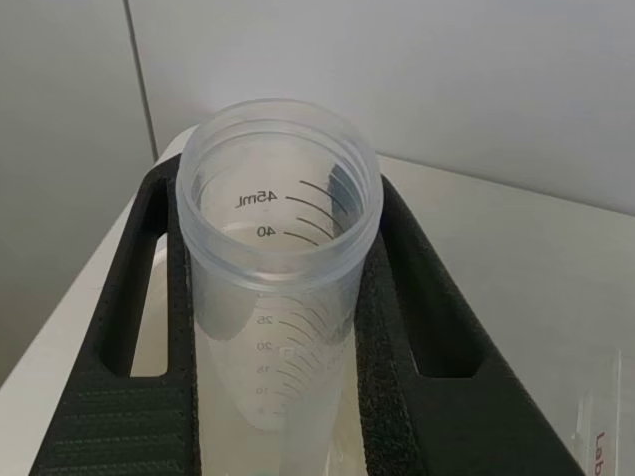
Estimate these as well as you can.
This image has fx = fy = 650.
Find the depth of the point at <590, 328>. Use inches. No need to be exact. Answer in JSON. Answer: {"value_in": 11}
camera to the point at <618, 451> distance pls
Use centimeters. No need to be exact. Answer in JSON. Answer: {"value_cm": 20}
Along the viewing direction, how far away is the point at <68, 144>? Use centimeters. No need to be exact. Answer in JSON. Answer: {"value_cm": 41}
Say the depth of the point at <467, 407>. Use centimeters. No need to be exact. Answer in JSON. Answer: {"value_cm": 8}
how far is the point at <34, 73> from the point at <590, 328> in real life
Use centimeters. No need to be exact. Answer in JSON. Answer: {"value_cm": 32}
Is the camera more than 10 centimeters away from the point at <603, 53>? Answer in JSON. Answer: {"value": true}
